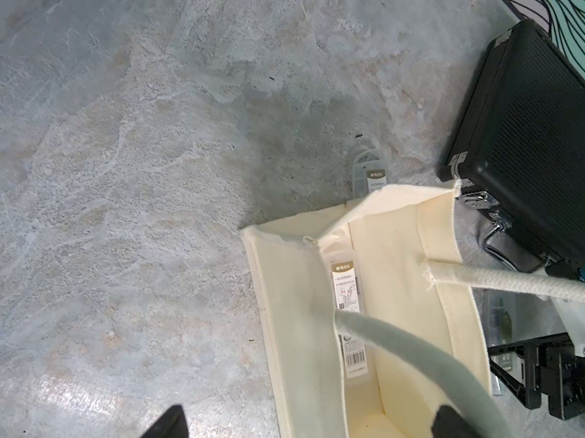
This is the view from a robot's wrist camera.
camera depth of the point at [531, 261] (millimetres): 446
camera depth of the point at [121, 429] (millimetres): 282
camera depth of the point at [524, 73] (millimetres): 384
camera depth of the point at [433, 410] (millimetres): 263
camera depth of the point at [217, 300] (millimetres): 314
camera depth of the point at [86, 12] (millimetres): 300
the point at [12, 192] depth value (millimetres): 272
